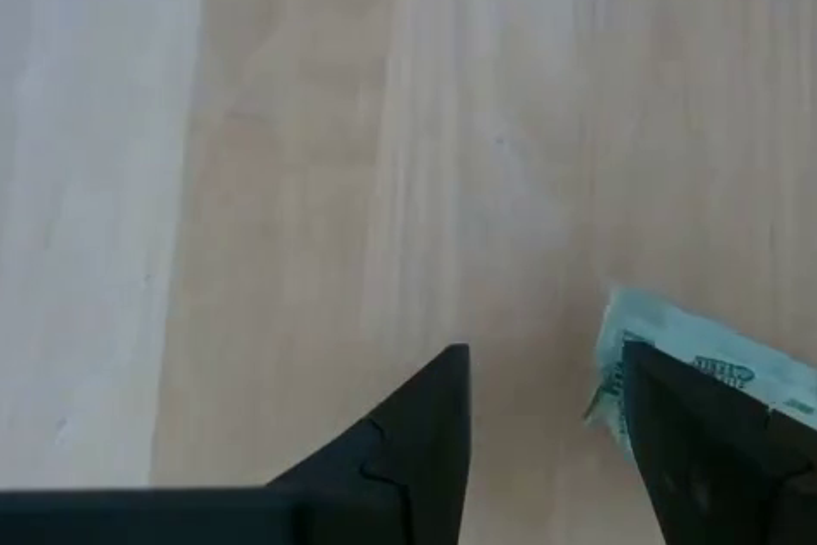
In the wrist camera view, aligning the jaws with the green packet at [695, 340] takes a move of 3.1 centimetres to the right and 0.2 centimetres up.
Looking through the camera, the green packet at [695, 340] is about 11.3 centimetres away.
